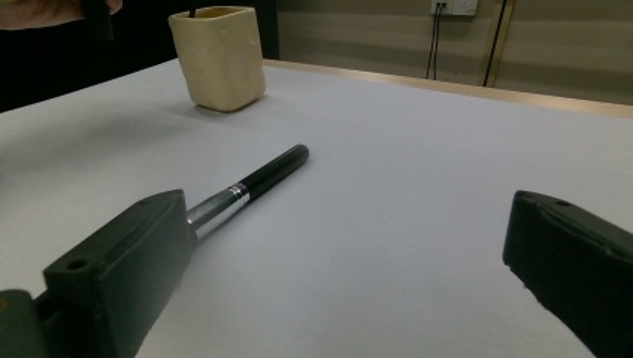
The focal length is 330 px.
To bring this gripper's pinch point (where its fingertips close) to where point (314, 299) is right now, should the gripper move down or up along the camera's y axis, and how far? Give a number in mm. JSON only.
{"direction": "down", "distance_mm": 61}

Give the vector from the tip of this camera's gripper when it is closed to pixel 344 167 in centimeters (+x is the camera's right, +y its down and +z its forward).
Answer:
(1.6, -1.6, 17.6)

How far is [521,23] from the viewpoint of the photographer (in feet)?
3.962

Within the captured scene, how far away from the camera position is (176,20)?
35.7 centimetres

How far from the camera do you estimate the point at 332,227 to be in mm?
227

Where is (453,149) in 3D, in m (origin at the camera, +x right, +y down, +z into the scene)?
(0.128, -0.027, 0.302)

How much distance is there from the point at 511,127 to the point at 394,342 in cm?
27.0

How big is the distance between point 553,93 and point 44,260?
5.215 ft

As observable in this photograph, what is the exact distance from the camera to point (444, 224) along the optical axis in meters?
0.223

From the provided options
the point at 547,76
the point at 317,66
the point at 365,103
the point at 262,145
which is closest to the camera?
the point at 262,145

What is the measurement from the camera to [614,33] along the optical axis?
109.6cm

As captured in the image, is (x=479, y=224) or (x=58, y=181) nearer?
(x=479, y=224)

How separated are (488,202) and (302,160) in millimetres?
153

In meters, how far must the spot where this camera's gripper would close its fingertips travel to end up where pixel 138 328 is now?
0.069

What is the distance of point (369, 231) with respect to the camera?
0.222 m

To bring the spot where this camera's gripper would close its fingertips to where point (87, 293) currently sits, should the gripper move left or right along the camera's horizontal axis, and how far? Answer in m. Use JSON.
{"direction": "left", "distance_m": 0.047}

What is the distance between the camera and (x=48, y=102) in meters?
0.477

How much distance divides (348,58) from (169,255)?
1651 mm

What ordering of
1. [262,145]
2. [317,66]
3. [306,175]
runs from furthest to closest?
[317,66] → [262,145] → [306,175]

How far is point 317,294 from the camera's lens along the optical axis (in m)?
0.184

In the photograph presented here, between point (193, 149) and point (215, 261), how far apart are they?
0.160 metres

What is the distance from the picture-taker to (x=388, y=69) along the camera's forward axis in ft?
5.009

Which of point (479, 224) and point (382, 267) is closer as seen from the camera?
point (382, 267)

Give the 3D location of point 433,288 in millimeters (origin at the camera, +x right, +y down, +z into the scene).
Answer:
(67, 62, 183)

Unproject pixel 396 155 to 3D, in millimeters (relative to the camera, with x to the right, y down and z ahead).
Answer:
(74, -21, 298)

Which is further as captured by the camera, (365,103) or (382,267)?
(365,103)

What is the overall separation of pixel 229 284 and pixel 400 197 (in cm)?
13.9
